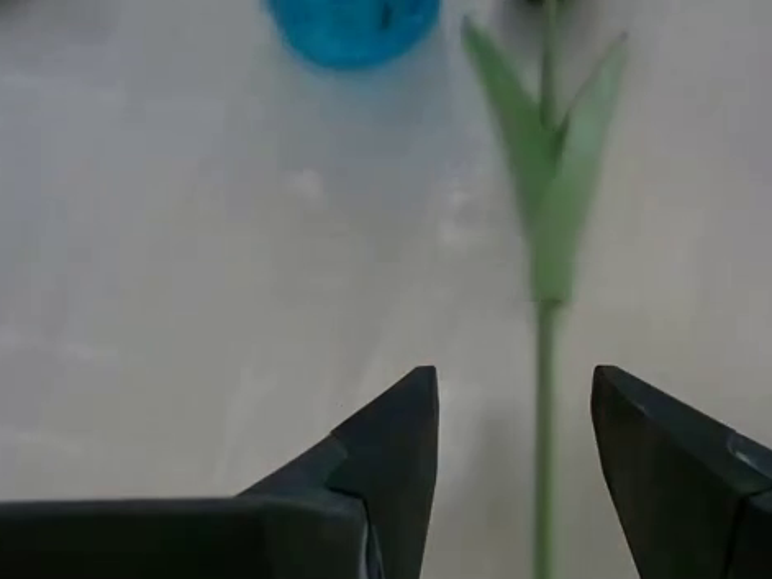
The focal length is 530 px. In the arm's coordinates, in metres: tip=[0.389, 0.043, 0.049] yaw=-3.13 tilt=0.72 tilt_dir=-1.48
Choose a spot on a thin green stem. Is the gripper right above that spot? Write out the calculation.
Thin green stem: pixel (546, 409)
Where the gripper would land: (512, 427)
Error right in the picture ≈ 0.011 m
Error up in the picture ≈ 0.005 m
Picture right, in the arm's axes = (cos(yaw), sin(yaw)) = (cos(-3.13), sin(-3.13)) = (-1.000, -0.012)
Picture up, in the arm's axes = (-sin(yaw), cos(yaw)) = (0.012, -1.000)
Move = error right × picture right + error up × picture up = 0.011 × (-1.000, -0.012) + 0.005 × (0.012, -1.000) = (-0.011, -0.005) m
Target = tip + move = (0.389, 0.043) + (-0.011, -0.005) = (0.378, 0.038) m
Distance to move = √((-0.011)² + (-0.005)²) = 0.012 m
Lined up (within 0.02 m)? 0.012 < 0.02, so yes
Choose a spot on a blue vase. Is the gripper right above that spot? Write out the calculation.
Blue vase: pixel (353, 25)
Where the gripper would land: (512, 427)
Error right in the picture ≈ -0.050 m
Error up in the picture ≈ 0.133 m
Picture right, in the arm's axes = (cos(yaw), sin(yaw)) = (cos(-3.13), sin(-3.13)) = (-1.000, -0.012)
Picture up, in the arm's axes = (-sin(yaw), cos(yaw)) = (0.012, -1.000)
Move = error right × picture right + error up × picture up = -0.050 × (-1.000, -0.012) + 0.133 × (0.012, -1.000) = (0.052, -0.132) m
Target = tip + move = (0.389, 0.043) + (0.052, -0.132) = (0.441, -0.089) m
Distance to move = √(0.052² + (-0.132)²) = 0.142 m
Lined up (within 0.02 m)? 0.142 ≥ 0.02, so no
